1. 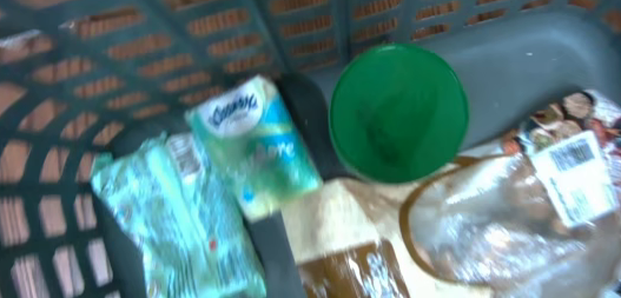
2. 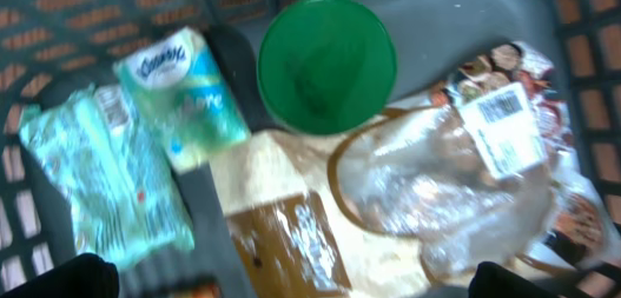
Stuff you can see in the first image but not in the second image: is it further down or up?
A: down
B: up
B
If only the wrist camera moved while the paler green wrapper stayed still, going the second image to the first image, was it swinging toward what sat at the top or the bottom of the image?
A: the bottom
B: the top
B
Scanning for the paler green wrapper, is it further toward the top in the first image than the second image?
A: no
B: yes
A
